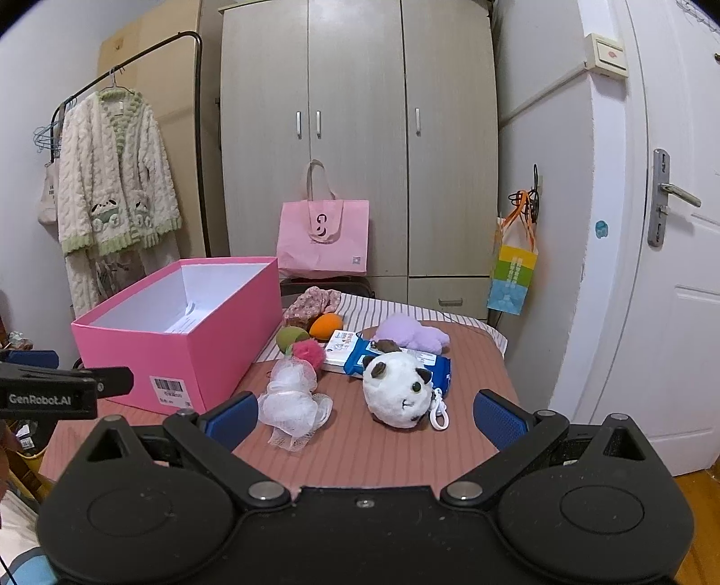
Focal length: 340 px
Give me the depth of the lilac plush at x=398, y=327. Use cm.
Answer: 47
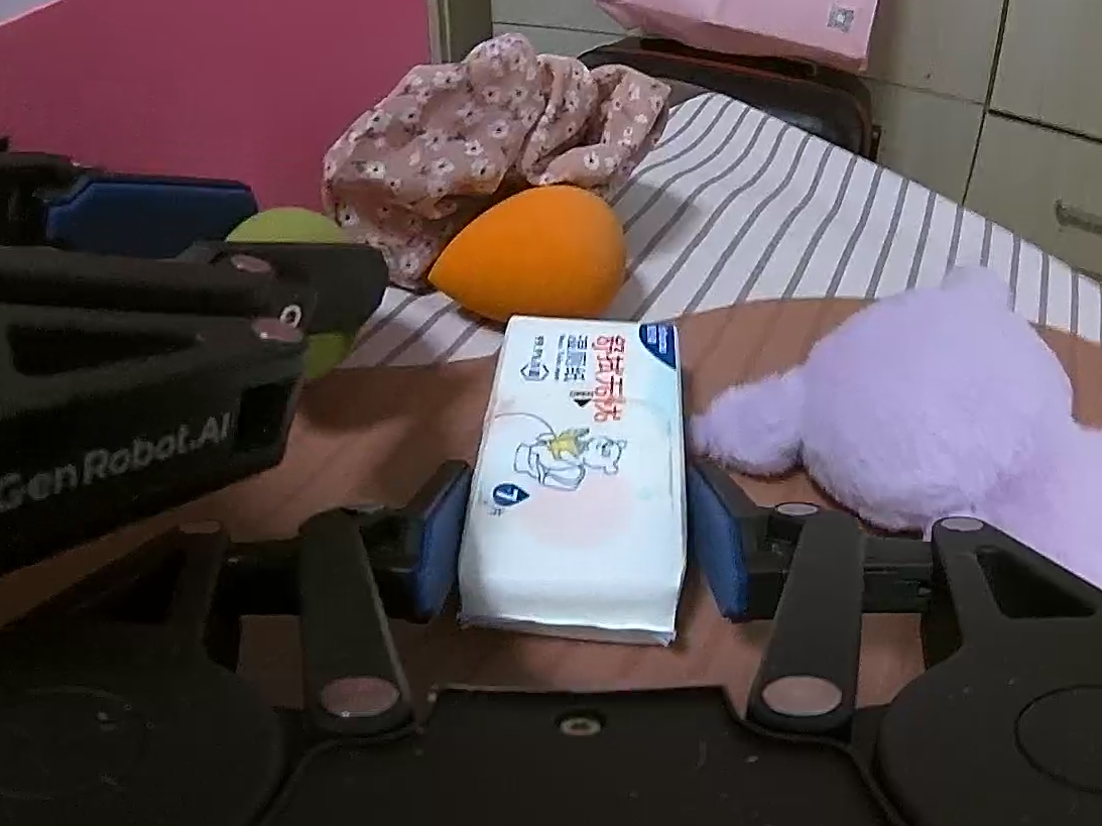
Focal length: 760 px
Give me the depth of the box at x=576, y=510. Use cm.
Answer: 13
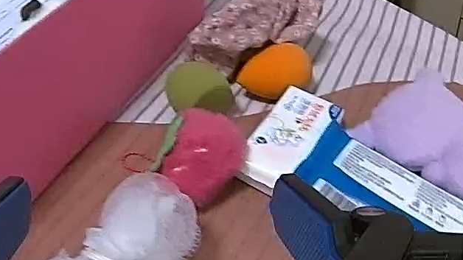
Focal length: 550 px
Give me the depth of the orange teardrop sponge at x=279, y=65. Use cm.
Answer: 37
